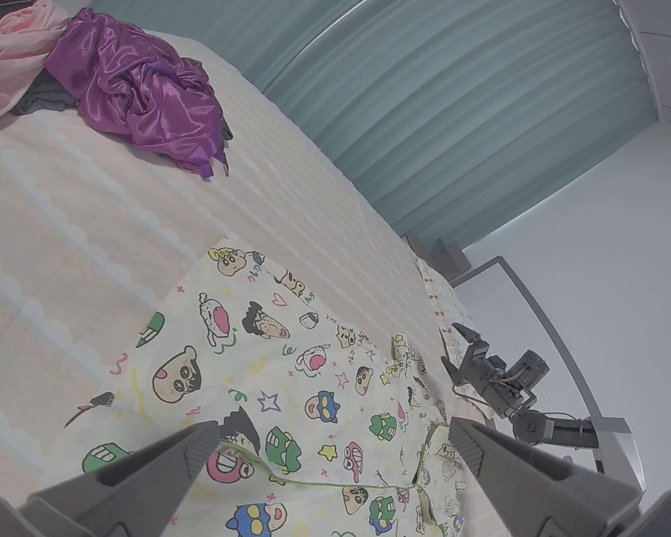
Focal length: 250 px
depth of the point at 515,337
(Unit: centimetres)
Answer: 101.8 cm
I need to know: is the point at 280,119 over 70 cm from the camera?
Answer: yes
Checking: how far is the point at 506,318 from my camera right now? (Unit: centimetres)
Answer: 112.0 cm
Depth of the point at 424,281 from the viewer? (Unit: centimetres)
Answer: 114.4 cm
